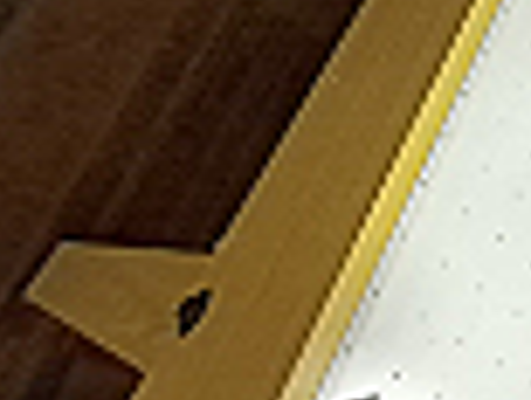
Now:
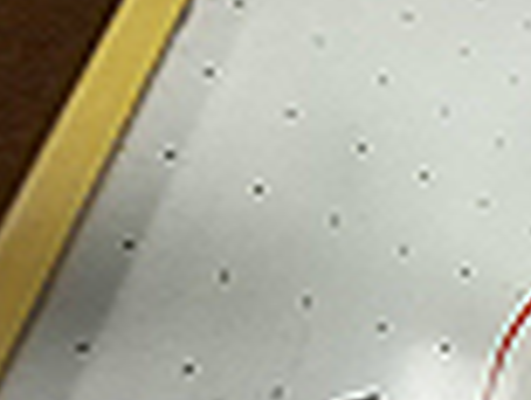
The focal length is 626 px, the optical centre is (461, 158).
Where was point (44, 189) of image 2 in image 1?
[392, 197]
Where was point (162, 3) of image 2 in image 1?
[450, 97]
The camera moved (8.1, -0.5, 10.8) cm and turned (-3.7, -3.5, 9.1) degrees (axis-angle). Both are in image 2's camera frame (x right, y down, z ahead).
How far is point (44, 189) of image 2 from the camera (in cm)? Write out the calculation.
In image 1: (392, 197)
Lens distortion: small
Corrected for the turn = (392, 197) rotated by (3.7, 3.5, -9.1) degrees = (434, 164)
Parallax in x = 434 - 44 = 390 px
Pixels from centre = 434 - 461 = -27 px
Depth = (focal length × move right - pixels from centre × move ahead) / parallax = (626 × 8.1 - (-27) × 10.8) / 390 = (5070.6 - (-291.6)) / 390 = 5362.2 / 390 = 13.7 cm
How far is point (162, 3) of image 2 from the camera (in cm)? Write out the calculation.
In image 1: (450, 97)
Lens distortion: small
Corrected for the turn = (450, 97) rotated by (3.7, 3.5, -9.1) degrees = (475, 56)
Parallax in x = 475 - 162 = 313 px
Pixels from centre = 475 - 461 = 14 px
Depth = (focal length × move right - pixels from centre × move ahead) / parallax = (626 × 8.1 - 14 × 10.8) / 313 = (5070.6 - 151.2) / 313 = 4919.4 / 313 = 15.7 cm
